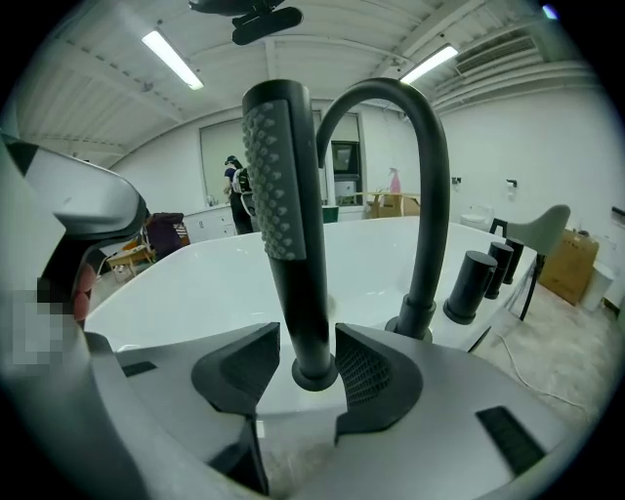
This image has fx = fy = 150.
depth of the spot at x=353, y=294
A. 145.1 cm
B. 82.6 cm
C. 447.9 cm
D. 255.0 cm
B

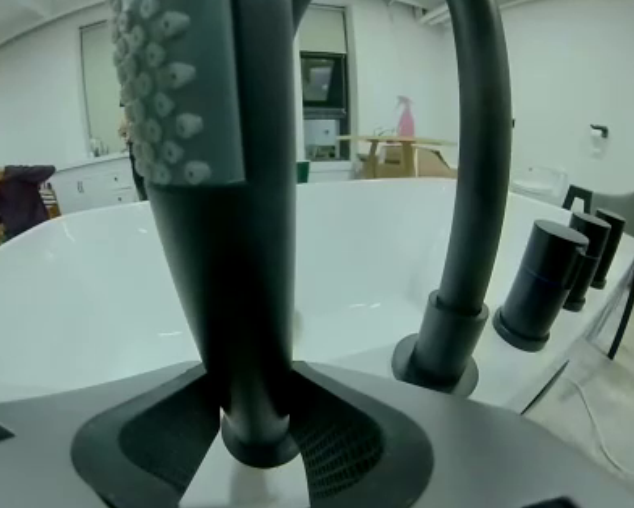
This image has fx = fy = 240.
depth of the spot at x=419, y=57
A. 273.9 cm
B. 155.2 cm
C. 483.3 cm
A

